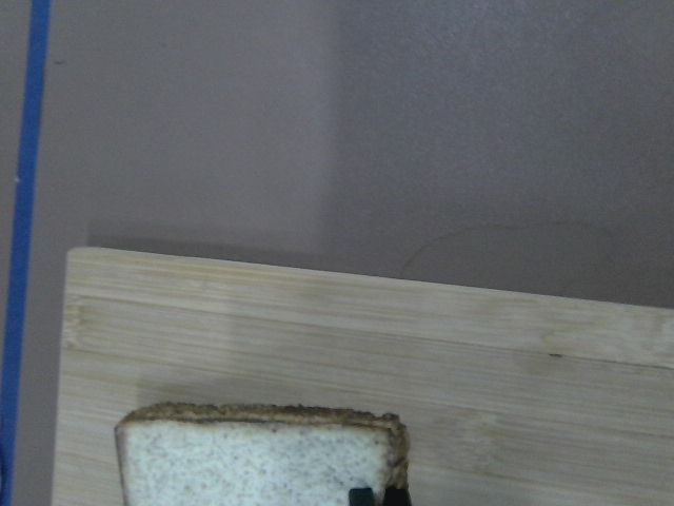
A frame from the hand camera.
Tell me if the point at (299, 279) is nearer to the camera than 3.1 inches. no
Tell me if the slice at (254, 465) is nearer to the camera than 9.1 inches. yes
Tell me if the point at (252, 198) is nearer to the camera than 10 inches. yes
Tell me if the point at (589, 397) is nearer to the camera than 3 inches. no
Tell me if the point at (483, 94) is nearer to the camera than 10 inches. yes
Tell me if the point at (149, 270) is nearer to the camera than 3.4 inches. no
